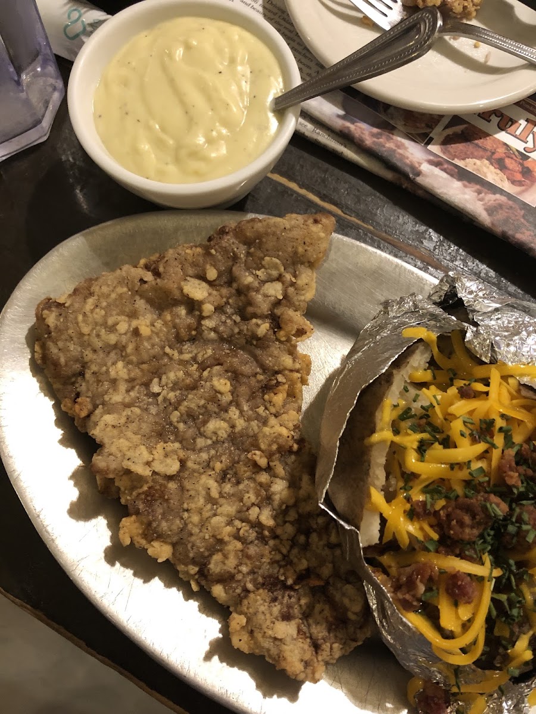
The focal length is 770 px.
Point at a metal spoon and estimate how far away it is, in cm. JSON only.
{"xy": [372, 58], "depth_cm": 38.1}
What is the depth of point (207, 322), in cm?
36.2
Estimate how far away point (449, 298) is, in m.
0.366
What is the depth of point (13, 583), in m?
0.397
